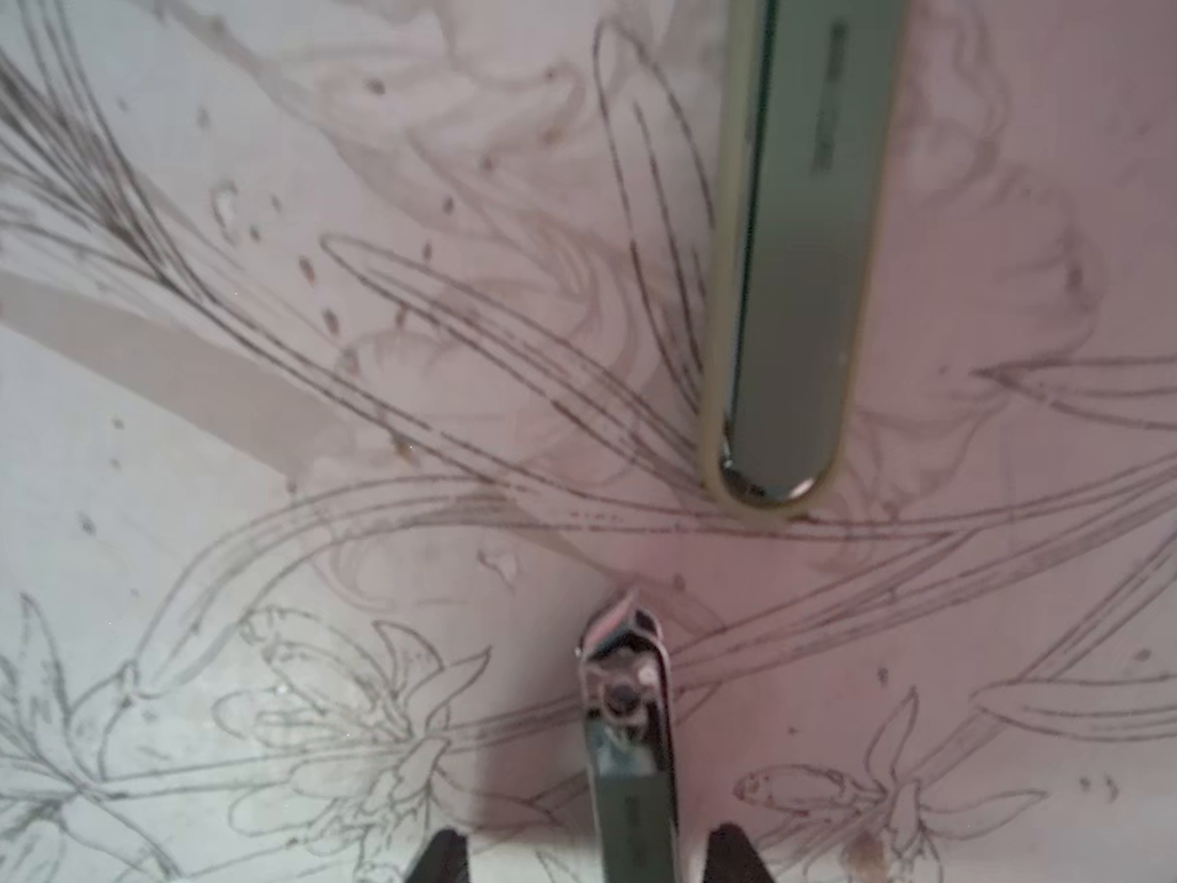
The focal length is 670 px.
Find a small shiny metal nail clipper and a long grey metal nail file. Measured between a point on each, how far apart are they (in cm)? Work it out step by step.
Small shiny metal nail clipper: at (634, 802), depth: about 9.2 cm
Long grey metal nail file: at (793, 212), depth: about 7.5 cm
Gap across the image: about 7.1 cm
Depth gap = 9.2 - 7.5 = 1.7 cm
Total distance = sqrt(gap across the image^2 + depth gap^2) = sqrt(7.1^2 + 1.7^2) = 7.3 cm
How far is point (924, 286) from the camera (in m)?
0.09
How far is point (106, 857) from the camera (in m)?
0.10
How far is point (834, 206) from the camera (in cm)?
7.5
